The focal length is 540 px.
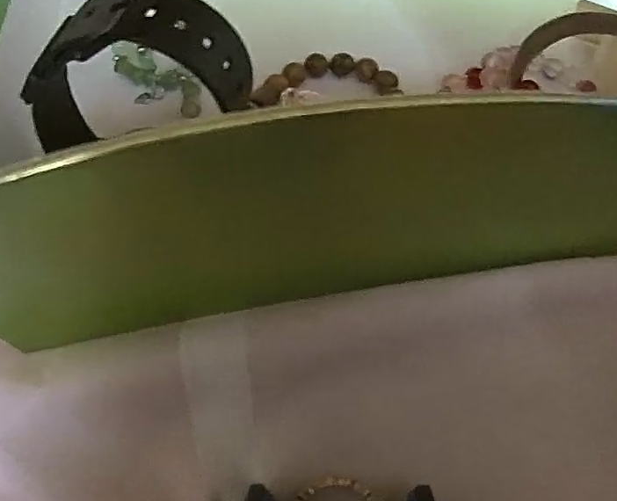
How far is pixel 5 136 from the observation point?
0.461 ft

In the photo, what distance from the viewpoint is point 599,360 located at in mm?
132

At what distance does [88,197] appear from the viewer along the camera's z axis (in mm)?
81

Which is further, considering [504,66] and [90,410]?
[504,66]

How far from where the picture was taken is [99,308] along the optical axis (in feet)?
0.38

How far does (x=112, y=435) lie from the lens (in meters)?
0.12

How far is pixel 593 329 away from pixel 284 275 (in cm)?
8.7

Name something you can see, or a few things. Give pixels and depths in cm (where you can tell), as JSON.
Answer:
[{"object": "black watch", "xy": [99, 22], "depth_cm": 9.6}, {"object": "metal bangle", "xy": [600, 25]}, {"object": "wooden bead bracelet", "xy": [324, 65]}, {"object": "green box", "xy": [337, 219], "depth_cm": 10.4}]

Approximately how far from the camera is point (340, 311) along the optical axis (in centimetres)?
13.5

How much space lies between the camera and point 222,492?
11.6cm

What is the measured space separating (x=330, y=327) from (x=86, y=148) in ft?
0.26

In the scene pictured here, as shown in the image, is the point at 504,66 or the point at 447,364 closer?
the point at 447,364

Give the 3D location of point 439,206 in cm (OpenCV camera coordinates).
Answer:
(2.6, -0.9, 10.6)

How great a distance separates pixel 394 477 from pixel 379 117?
83 mm

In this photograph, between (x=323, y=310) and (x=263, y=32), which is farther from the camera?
(x=263, y=32)

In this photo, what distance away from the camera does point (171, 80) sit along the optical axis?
6.80 inches

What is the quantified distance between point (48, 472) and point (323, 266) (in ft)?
0.28

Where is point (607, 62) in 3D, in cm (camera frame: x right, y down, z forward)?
(10.7, -7.5, 17.1)
